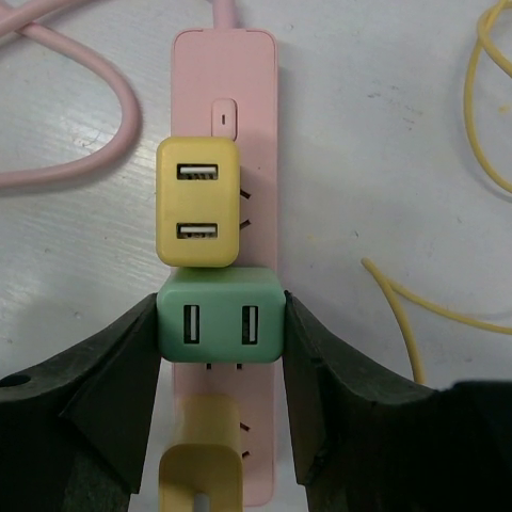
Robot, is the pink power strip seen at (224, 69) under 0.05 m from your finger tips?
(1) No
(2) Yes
1
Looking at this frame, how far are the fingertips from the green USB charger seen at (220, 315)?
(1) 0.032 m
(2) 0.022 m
2
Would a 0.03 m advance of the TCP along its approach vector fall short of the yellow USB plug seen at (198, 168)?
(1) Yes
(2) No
2
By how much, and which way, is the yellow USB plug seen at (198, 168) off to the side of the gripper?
left by 0.006 m
